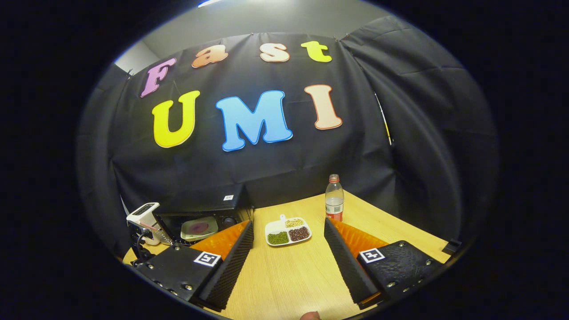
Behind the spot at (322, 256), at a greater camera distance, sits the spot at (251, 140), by 37.5 cm.
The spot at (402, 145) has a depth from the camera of 69.7 cm.
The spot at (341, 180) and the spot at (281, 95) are 69.3 cm apart.
